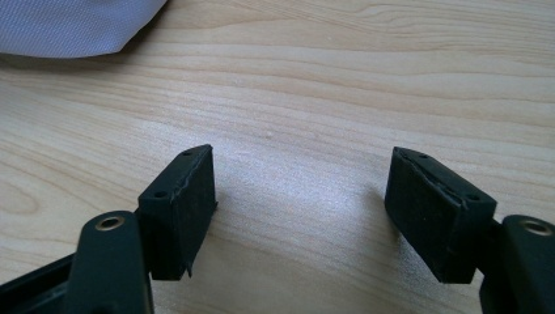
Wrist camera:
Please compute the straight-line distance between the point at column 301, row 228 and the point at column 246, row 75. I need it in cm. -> 7.6cm
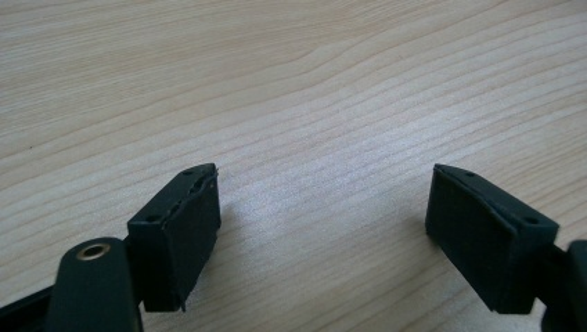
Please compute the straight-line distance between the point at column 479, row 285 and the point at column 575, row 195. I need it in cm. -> 7.2cm
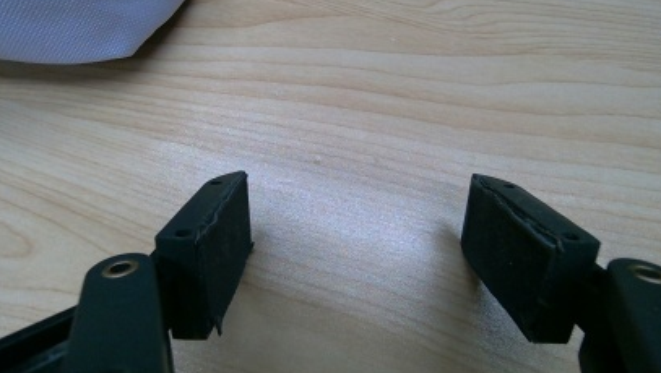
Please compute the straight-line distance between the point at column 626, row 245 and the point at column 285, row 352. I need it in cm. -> 10.3cm
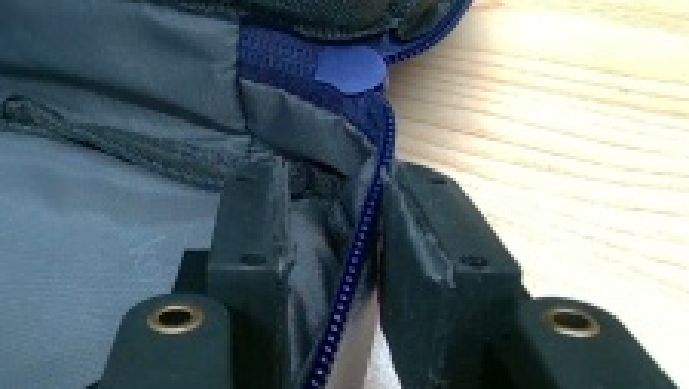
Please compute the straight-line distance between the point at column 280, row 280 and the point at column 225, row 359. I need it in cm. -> 1.5cm
